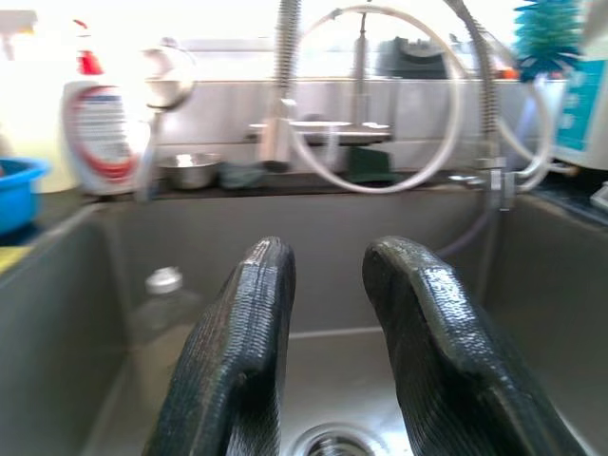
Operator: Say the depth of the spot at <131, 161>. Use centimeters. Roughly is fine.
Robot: 45 centimetres
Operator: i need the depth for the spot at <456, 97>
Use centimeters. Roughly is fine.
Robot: 51 centimetres
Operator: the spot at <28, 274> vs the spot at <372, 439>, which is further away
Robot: the spot at <372, 439>
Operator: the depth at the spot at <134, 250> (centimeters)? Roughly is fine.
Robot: 48 centimetres
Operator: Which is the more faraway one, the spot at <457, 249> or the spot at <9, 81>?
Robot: the spot at <457, 249>
